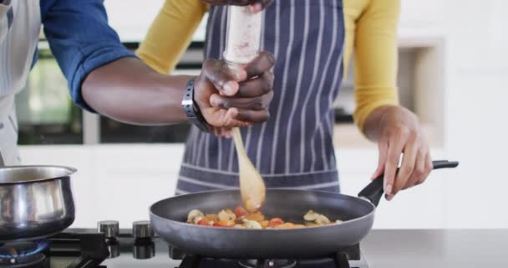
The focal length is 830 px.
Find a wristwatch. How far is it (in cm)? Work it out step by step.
Position in the image: (194, 108)
Edges: (187, 83), (205, 131)
Span in pixels = sqrt((205 - 187)**2 + (131 - 83)**2) = 51 px
Real span ~ 6.8 cm
Distance = focal length * real span / span in pixels = 830 * 6.8 / 51 = 110.7 cm
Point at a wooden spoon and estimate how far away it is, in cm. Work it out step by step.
Position in the image: (249, 177)
Edges: (235, 127), (257, 210)
Span in pixels = sqrt((257 - 235)**2 + (210 - 127)**2) = 86 px
Real span ~ 11.9 cm
Distance = focal length * real span / span in pixels = 830 * 11.9 / 86 = 114.8 cm
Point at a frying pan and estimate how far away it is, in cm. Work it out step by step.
Position in the image: (270, 239)
Edges: (154, 231), (458, 163)
Span in pixels = sqrt((458 - 154)**2 + (231 - 163)**2) = 312 px
Real span ~ 35.2 cm
Distance = focal length * real span / span in pixels = 830 * 35.2 / 312 = 93.6 cm
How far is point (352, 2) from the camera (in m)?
1.445
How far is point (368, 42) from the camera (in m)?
1.474
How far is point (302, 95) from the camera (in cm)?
142.6
